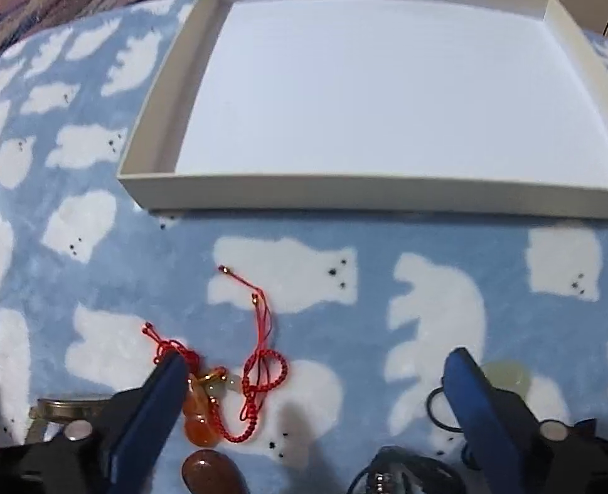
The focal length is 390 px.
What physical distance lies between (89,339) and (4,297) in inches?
3.35

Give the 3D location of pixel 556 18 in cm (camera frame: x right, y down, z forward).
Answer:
(23.4, -21.5, 25.7)

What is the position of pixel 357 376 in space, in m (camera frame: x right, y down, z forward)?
(0.025, 0.060, 0.170)

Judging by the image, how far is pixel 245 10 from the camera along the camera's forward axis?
0.31m

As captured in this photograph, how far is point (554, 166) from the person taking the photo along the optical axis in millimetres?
211

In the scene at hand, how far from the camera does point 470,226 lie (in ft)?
0.65

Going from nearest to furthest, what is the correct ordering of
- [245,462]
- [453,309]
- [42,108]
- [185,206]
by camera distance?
[245,462]
[453,309]
[185,206]
[42,108]

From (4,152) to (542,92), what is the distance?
45.2 centimetres

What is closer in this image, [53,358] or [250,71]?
[53,358]

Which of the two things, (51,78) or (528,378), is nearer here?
(528,378)

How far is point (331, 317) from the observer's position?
183 millimetres

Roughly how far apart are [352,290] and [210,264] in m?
0.07

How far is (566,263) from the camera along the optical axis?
0.18 meters

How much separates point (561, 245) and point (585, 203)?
0.03m

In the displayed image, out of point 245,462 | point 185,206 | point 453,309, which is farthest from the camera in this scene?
point 185,206

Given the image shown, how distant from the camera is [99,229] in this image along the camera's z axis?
0.715ft

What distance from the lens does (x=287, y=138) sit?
0.765 feet

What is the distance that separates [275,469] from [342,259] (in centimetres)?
10.8

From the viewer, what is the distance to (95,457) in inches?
2.63

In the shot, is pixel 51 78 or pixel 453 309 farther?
pixel 51 78

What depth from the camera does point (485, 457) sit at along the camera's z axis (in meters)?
0.08

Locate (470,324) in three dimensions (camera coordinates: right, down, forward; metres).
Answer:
(0.081, 0.038, 0.175)

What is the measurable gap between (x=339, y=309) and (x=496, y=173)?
128 mm
